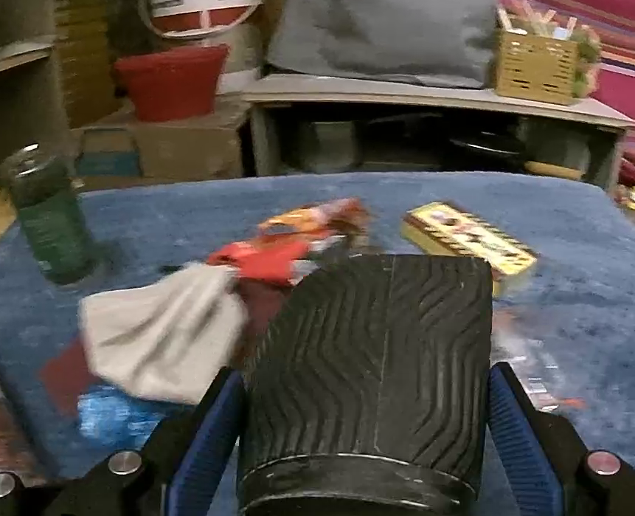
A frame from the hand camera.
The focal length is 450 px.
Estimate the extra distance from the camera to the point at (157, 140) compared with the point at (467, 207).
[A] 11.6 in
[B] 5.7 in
A
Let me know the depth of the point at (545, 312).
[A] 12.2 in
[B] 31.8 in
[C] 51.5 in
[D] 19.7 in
A
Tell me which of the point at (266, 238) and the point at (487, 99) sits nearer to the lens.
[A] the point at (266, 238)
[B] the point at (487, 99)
A
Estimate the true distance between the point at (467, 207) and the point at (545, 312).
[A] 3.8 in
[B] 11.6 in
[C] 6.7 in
C
